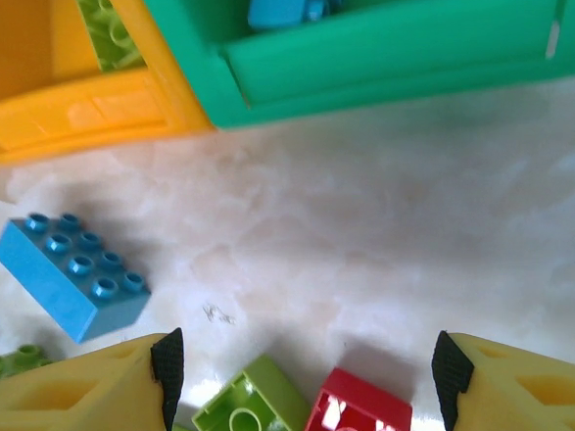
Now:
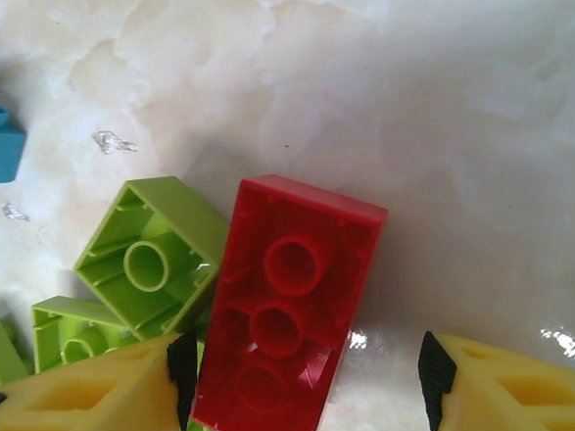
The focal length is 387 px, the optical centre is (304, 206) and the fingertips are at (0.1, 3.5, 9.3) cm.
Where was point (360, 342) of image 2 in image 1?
out of view
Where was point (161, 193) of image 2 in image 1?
[261, 375]
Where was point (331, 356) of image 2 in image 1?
out of view
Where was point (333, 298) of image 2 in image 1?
out of view
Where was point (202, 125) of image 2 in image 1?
[286, 317]
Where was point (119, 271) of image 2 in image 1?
[221, 423]
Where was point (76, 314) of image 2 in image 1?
out of view
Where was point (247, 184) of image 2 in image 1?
[325, 390]
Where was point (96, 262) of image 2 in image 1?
[207, 415]
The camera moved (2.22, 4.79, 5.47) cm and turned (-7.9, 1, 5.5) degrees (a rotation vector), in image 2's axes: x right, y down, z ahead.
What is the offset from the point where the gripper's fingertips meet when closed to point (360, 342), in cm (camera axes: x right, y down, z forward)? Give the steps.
Match in image 1: out of view, so can't triangulate
Depth ~ 10.5 cm
Right of the camera = (x - centre x) * depth / focal length = (360 - 304) * 10.5 / 387 = 1.5 cm
Down from the camera = (y - centre y) * depth / focal length = (342 - 206) * 10.5 / 387 = 3.7 cm
From the fingertips = (right, down, depth) - fingertips = (1.5, 3.7, 10.5) - (0.1, 3.5, 9.3) = (1.4, 0.2, 1.2) cm
Between the fingers? maybe
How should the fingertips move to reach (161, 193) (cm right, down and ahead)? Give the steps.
Match in image 1: (261, 375)
Lens distortion: small
With the camera's turn undone = (261, 375) rotated by (7.9, -1, -5.5) degrees = (270, 318)
Parallax in y = 318 - 193 = 125 px
Pixels from centre = 318 - 206 = 112 px
Depth = (focal length * move down - pixels from centre * move ahead) / parallax = (387 * 4.79 - 112 * 5.47) / 125 = (1853.73 - 612.64) / 125 = 1241.09 / 125 = 9.9 cm
Right of the camera = (x - centre x) * depth / focal length = (161 - 304) * 9.9 / 387 = -3.7 cm
Down from the camera = (y - centre y) * depth / focal length = (193 - 206) * 9.9 / 387 = -0.3 cm
From the fingertips = (right, down, depth) - fingertips = (-3.7, -0.3, 9.9) - (0.1, 3.5, 9.3) = (-3.8, -3.8, 0.6) cm
Between the fingers? no
